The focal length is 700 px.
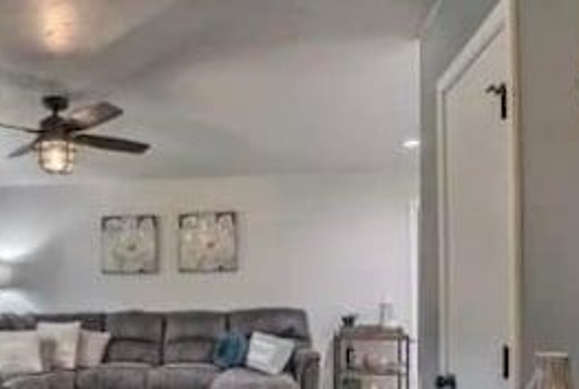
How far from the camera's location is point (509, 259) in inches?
79.1

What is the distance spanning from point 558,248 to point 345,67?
7.42ft

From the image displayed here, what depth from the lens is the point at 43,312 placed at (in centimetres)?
737

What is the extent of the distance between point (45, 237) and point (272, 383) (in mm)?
3495

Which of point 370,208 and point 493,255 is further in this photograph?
point 370,208

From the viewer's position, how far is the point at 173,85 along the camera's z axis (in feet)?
12.8

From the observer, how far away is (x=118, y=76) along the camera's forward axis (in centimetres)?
366

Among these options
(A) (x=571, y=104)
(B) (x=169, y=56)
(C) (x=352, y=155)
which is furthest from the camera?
(C) (x=352, y=155)

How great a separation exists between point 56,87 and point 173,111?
2.96 ft

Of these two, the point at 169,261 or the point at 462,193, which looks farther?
the point at 169,261

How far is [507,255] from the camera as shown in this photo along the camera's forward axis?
2074mm

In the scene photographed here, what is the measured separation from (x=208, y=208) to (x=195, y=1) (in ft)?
15.5

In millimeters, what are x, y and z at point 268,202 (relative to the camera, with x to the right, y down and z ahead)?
(-252, 100, 7430)

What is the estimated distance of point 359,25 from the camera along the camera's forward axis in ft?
10.5

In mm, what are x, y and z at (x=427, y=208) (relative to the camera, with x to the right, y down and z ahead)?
(586, 79, 3222)

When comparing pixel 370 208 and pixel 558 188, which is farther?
pixel 370 208

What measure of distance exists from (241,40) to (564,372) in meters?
2.42

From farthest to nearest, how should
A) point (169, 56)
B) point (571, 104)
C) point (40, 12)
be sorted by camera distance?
point (169, 56)
point (40, 12)
point (571, 104)

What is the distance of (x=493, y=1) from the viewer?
2.27m

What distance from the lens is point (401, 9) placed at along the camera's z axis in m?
3.05

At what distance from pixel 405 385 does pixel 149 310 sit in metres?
2.76

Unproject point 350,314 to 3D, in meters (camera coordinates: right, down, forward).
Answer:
(0.59, 1.25, 7.21)

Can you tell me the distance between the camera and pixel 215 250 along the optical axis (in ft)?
24.2
